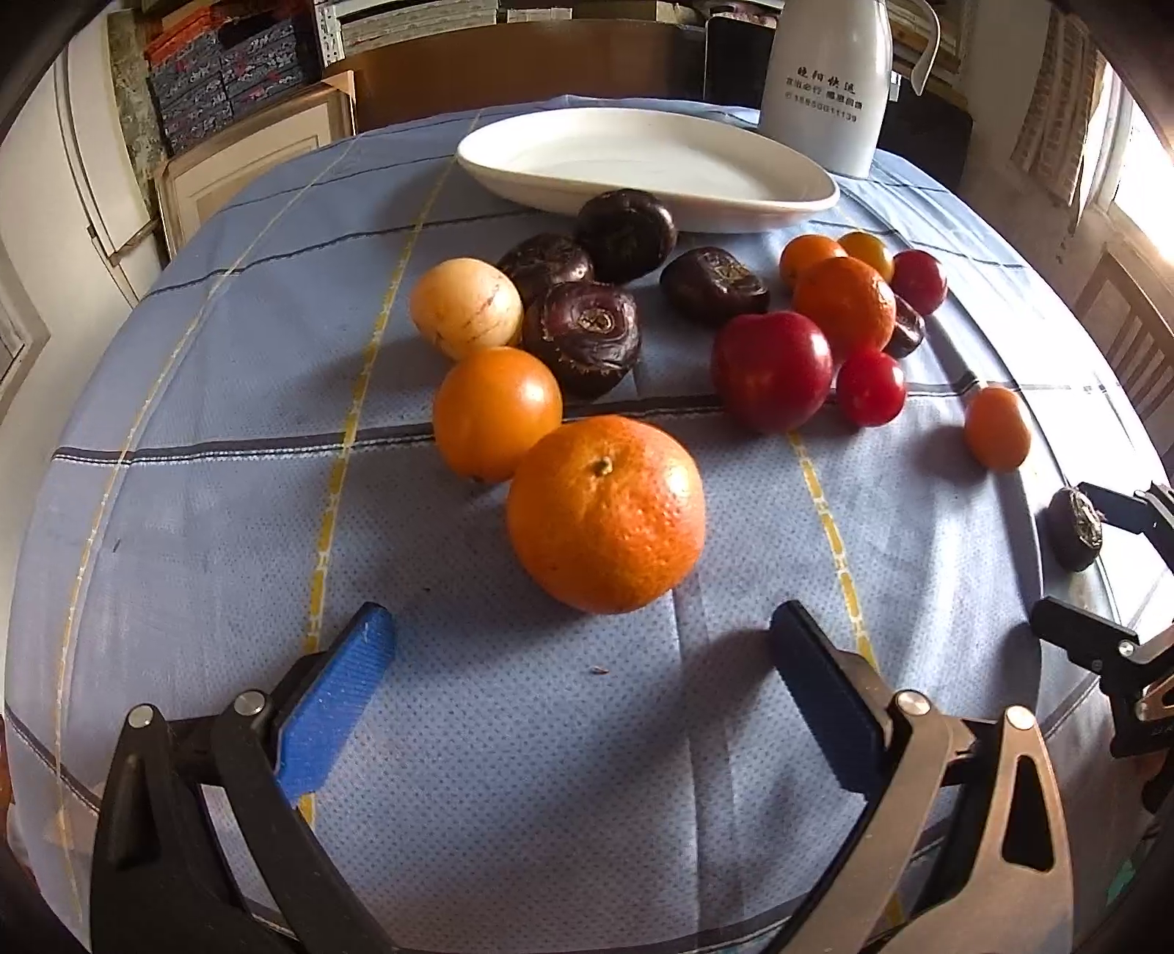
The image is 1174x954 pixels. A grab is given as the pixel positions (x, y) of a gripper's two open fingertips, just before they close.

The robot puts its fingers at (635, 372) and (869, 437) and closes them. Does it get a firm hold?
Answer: Yes

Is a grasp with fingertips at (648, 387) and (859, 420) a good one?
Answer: Yes

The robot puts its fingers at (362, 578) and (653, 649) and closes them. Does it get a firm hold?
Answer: No

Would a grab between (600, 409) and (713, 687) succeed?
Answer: Yes

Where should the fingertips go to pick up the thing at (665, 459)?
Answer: [[477, 524], [732, 558]]

